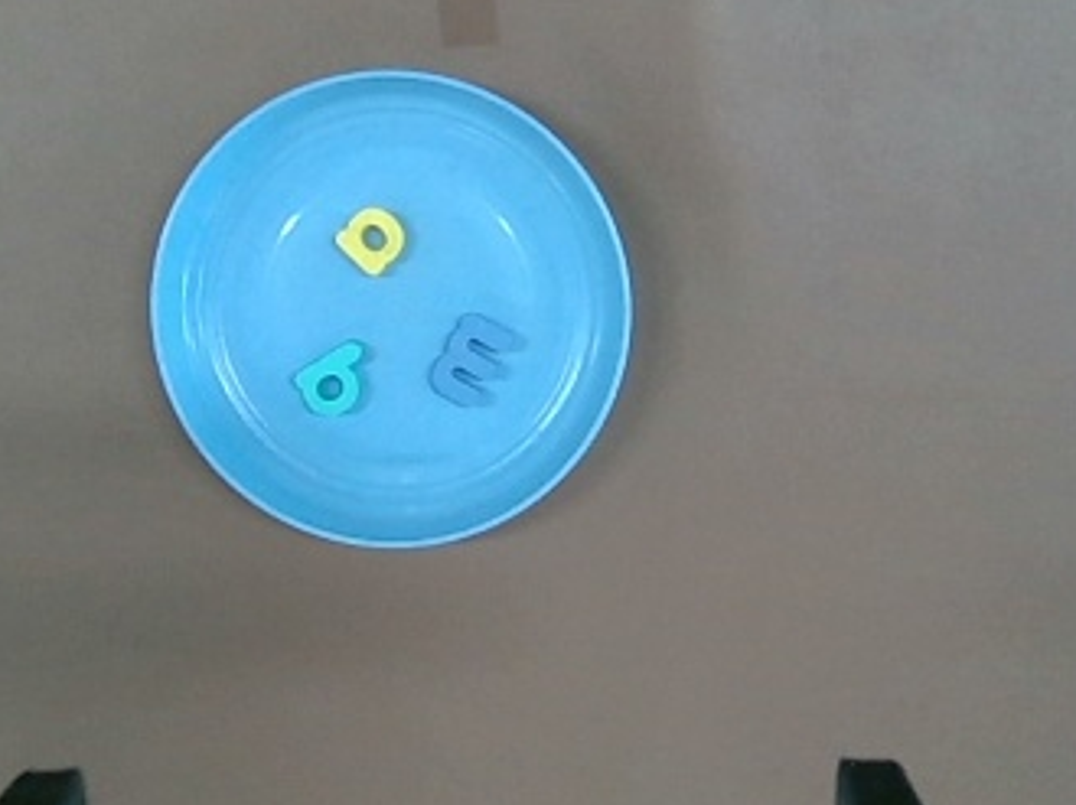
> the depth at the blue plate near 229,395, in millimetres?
The camera is 538 mm from the blue plate near 229,395.
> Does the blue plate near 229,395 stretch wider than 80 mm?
Yes.
